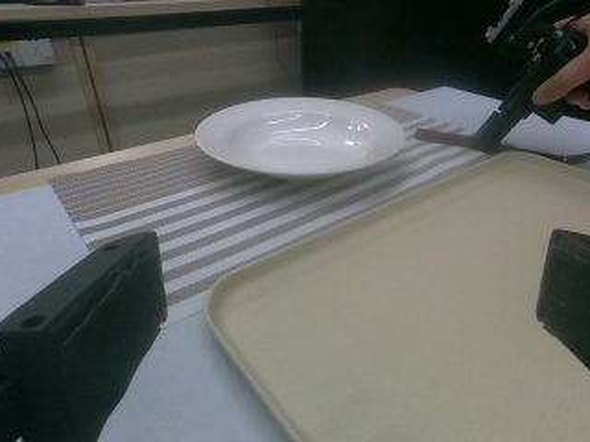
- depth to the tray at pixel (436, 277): 10.5in
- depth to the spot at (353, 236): 12.0in
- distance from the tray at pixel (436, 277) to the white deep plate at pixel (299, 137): 10.2in
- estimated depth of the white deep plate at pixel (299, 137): 18.4in
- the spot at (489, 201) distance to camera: 13.8in
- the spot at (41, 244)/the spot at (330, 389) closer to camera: the spot at (330, 389)
